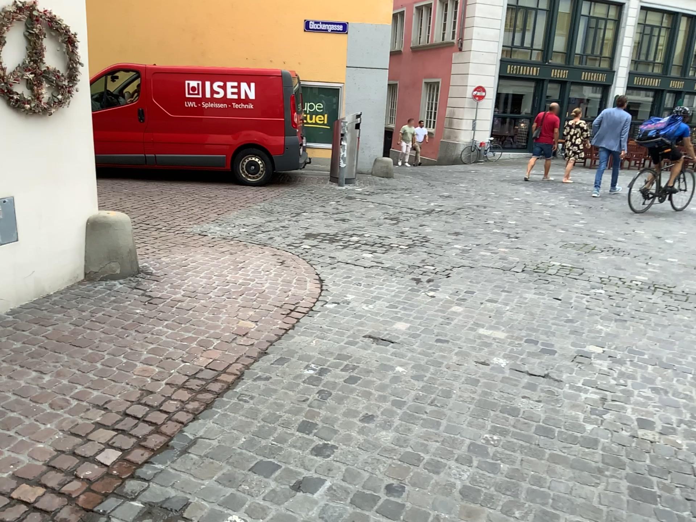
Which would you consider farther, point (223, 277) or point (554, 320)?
point (223, 277)

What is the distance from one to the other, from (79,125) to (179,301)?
146 centimetres

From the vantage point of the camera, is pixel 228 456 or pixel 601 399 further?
pixel 601 399

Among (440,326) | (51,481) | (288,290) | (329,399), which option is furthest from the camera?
(288,290)

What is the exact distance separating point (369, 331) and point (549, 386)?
1.19 meters

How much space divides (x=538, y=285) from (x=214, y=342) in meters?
2.76

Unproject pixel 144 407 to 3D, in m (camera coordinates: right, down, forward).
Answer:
(-0.95, 0.70, 2.78)

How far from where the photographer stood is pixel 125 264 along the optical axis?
448cm

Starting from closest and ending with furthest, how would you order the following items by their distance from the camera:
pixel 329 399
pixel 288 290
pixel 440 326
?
pixel 329 399
pixel 440 326
pixel 288 290

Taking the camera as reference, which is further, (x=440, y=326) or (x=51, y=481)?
(x=440, y=326)

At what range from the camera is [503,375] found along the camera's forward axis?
320cm

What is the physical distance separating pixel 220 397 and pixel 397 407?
896 millimetres

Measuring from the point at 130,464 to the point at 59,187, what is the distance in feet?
7.94

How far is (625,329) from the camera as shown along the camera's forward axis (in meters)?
3.95

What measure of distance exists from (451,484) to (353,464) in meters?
0.40

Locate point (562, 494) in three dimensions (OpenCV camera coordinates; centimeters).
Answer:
(85, 90, 223)

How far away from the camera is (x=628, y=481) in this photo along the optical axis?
7.66 feet

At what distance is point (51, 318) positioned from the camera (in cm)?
368

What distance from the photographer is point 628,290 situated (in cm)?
479

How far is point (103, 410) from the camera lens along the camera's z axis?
2.73 metres

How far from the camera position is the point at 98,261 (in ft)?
14.3

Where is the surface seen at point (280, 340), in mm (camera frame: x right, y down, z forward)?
(-394, 497, 3652)

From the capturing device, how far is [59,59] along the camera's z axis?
3.88 meters
